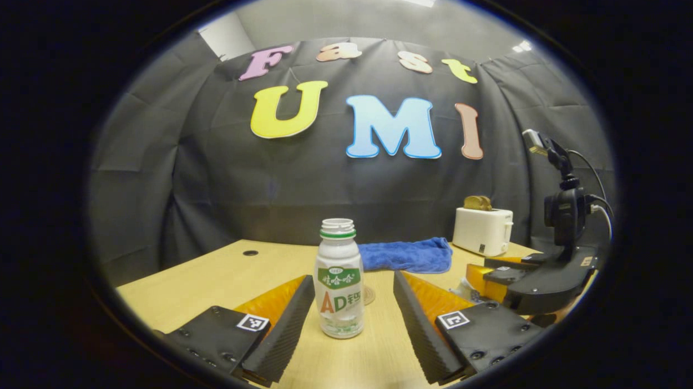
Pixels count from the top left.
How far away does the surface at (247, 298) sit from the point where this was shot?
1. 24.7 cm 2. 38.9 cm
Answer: 1. 24.7 cm
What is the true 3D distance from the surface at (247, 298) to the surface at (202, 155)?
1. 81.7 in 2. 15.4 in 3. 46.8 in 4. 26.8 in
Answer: 4. 26.8 in
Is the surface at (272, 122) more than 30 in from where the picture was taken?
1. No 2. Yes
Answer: 1. No
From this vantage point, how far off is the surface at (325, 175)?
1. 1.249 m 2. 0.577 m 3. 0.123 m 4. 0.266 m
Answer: 2. 0.577 m
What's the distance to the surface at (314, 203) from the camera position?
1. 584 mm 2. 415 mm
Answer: 1. 584 mm
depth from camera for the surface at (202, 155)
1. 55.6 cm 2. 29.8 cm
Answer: 1. 55.6 cm
